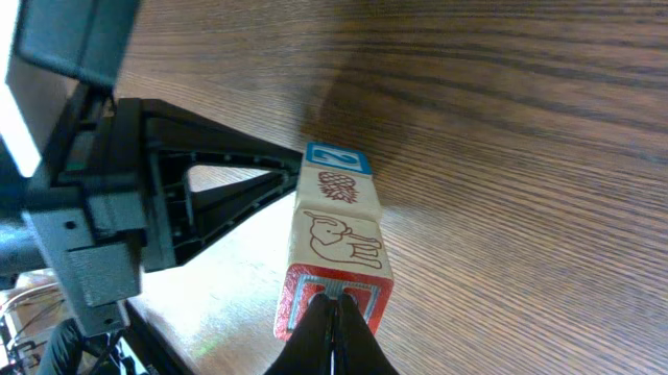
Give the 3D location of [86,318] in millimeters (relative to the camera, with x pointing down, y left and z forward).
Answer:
(46, 84, 115)

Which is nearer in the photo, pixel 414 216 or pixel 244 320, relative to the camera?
pixel 414 216

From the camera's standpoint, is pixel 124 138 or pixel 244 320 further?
pixel 244 320

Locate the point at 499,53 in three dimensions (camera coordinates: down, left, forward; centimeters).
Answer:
(-4.9, -6.3, 12.5)

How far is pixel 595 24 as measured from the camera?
4.18 inches

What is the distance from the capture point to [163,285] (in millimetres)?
369

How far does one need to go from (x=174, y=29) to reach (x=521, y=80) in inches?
10.18

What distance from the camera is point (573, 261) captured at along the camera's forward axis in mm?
120

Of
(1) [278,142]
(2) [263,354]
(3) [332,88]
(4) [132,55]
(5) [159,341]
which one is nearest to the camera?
(3) [332,88]

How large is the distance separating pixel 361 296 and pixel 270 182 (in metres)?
0.095

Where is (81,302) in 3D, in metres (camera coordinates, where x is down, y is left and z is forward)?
(0.039, 0.083, 0.111)

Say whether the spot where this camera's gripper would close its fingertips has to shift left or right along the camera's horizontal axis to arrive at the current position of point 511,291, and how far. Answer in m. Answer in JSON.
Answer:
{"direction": "right", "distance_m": 0.073}

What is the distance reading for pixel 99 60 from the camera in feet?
0.314

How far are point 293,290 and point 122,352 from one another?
1.396ft

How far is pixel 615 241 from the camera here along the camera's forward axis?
0.111 metres

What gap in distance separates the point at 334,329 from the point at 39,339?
1.970m

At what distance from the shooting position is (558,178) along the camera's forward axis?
4.69 inches

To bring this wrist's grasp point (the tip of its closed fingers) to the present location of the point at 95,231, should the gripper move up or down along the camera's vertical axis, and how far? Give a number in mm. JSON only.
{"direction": "up", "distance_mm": 21}

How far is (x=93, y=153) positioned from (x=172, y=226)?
0.047m

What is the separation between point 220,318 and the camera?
0.296 meters

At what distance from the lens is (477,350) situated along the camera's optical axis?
0.488ft

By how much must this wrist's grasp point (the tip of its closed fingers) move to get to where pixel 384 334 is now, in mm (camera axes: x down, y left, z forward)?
(45, -29, 86)

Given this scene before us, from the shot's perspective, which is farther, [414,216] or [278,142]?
[278,142]

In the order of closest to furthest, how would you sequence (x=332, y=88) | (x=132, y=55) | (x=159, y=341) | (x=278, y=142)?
(x=332, y=88)
(x=278, y=142)
(x=132, y=55)
(x=159, y=341)

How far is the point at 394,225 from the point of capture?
0.166 metres

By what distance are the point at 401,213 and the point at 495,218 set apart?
42 millimetres

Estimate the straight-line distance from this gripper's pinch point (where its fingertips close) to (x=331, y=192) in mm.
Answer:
45
